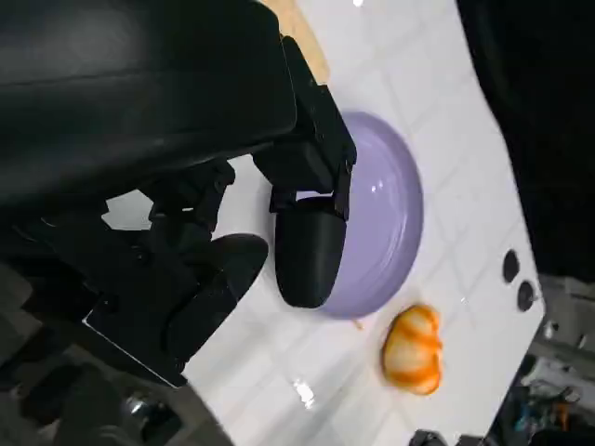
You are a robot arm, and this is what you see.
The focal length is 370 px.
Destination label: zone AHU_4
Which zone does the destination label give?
Zone AHU_4
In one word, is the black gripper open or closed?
Open
Where along the depth axis is the point at (323, 380), counting from the camera, in centimeters?
36.4
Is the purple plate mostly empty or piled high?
The purple plate looks mostly empty.
What's the distance to the plate at (390, 213) from the camera position, in centimeters?
39.2
Using depth, how far is the plate at (390, 213) from the point at (353, 27), in centimeters?
19.1
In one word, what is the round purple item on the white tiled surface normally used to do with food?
Serve
Give the depth of the point at (304, 53) relative to the camera. I need it in centimeters.
26.4
